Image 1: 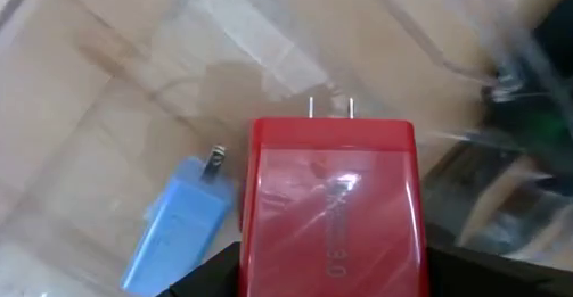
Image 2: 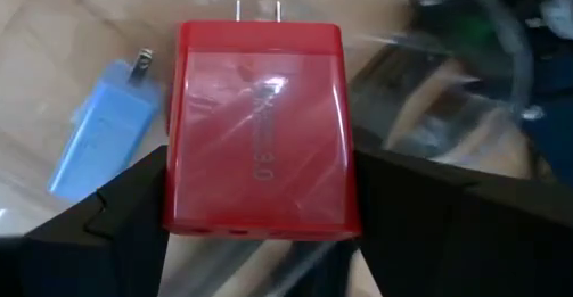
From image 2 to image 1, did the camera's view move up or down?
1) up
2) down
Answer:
1)
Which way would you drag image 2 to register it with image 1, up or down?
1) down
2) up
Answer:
1)
